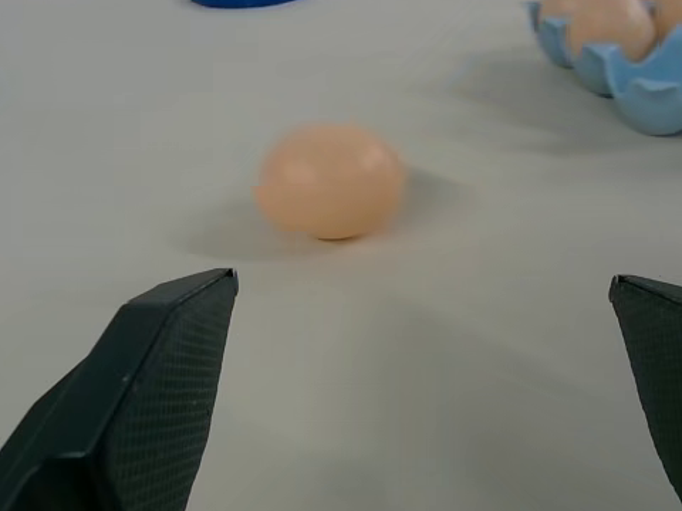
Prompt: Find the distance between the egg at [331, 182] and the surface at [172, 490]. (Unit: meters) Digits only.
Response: 0.132

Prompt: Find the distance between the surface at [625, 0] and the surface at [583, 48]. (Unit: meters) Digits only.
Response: 0.029

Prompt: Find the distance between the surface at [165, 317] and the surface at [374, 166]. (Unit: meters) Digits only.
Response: 0.130

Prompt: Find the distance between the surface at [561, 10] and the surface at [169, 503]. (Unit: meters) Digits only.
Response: 0.310

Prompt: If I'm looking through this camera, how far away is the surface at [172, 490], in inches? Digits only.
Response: 2.9

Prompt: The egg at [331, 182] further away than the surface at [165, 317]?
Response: Yes

